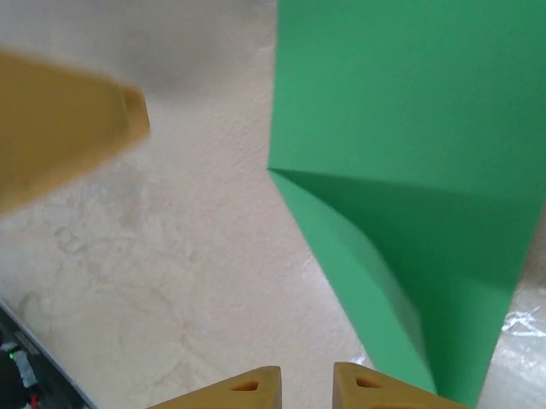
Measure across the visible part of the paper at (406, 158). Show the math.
Physical size ≈ 9.9 cm
Opposite edges: (272, 114), (543, 204)
Apparent size = √((543 − 272)² + (204 − 114)²) = 286 px
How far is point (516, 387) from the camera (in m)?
0.122
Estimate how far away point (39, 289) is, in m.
0.352
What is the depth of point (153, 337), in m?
0.247
